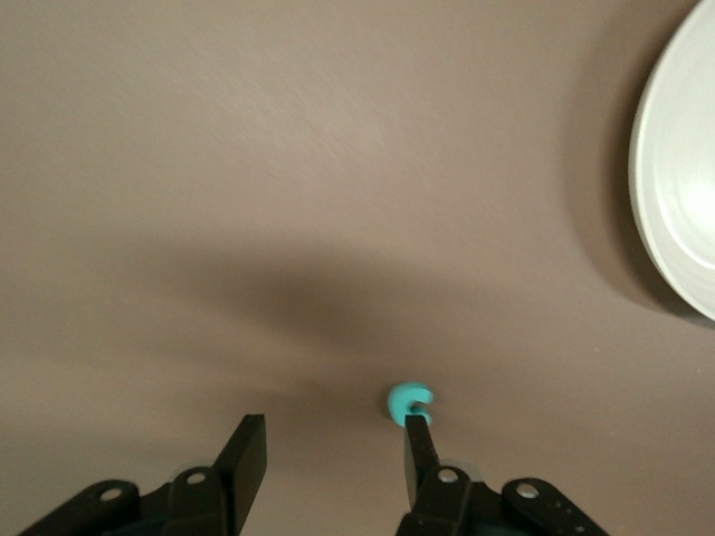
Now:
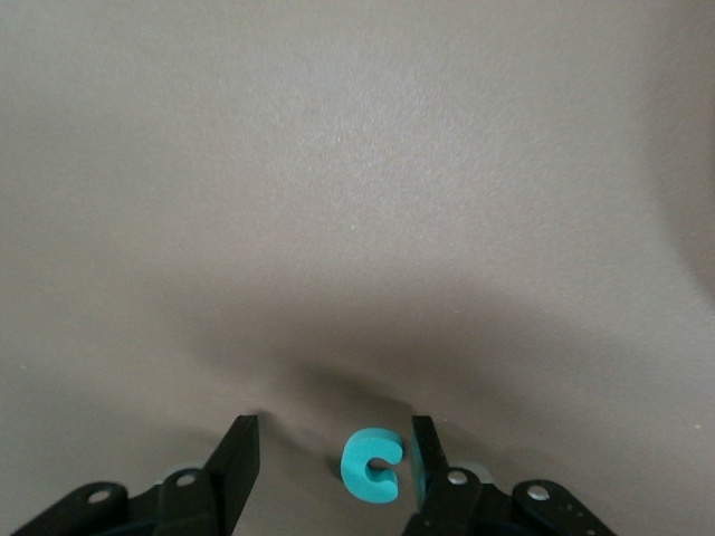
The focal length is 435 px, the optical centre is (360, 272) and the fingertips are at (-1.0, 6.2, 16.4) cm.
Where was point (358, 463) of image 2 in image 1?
[402, 406]
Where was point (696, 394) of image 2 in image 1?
[594, 331]
